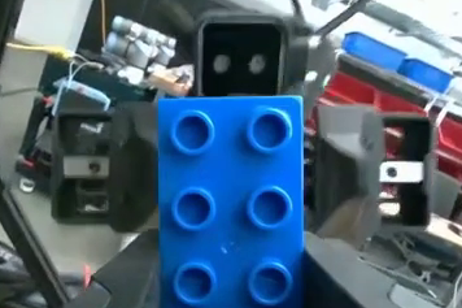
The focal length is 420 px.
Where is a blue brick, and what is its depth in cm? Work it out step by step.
Location: (232, 237)
Opposite edges: (160, 239), (303, 238)
Size in pixels = √((303 − 160)² + (239 − 238)²) = 143 px
Actual size ≈ 2.9 cm
Depth = focal length × actual size / size in pixels = 420 × 2.9 / 143 = 8.5 cm
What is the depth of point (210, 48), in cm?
21.6
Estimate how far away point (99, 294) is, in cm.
7.0
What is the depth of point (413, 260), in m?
3.625
